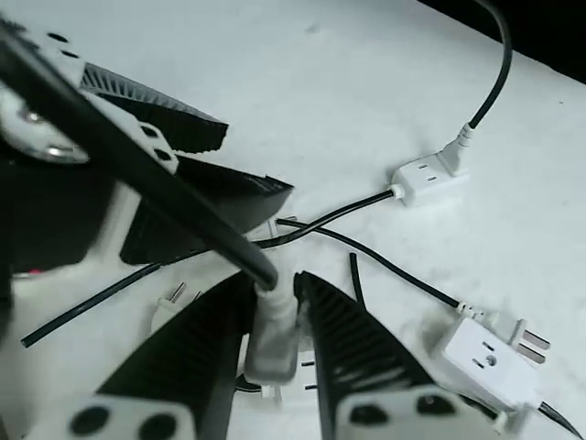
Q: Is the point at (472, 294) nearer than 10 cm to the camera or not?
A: No
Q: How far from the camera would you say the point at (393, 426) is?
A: 7.0 cm
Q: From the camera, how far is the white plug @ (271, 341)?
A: 11.9 cm
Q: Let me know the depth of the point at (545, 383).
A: 23.5 cm
